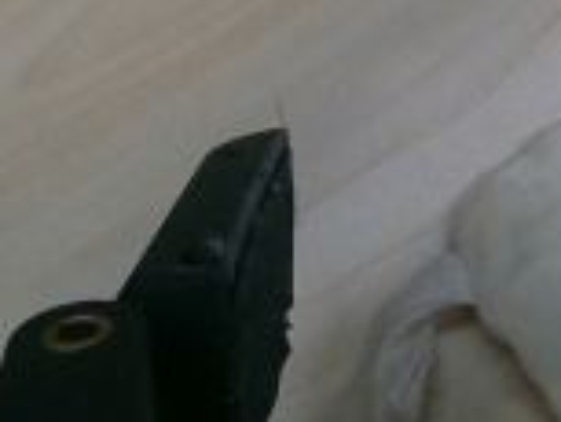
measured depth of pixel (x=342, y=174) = 5.5in.
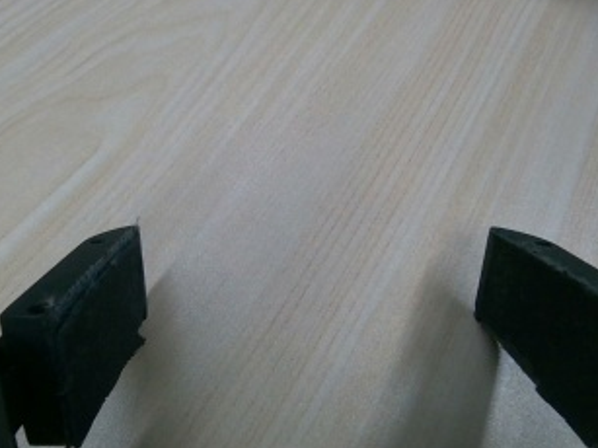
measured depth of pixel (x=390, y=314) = 4.1in.
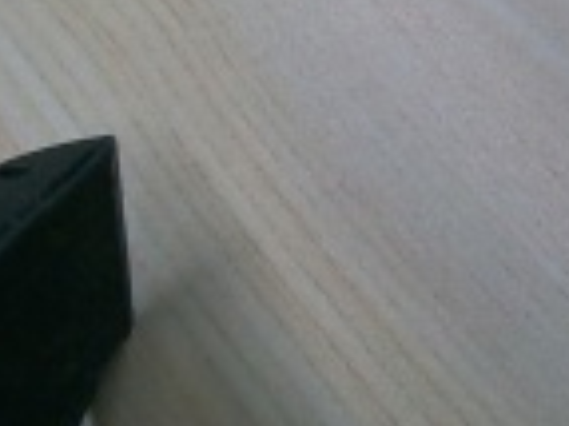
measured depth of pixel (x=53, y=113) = 4.6in.
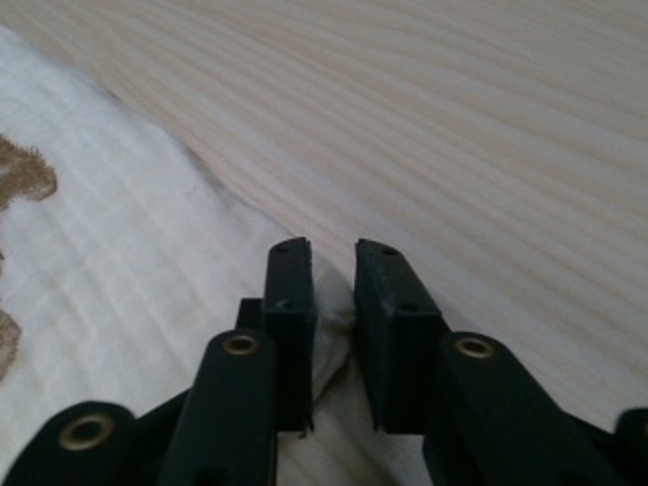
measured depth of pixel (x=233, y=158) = 5.6in.
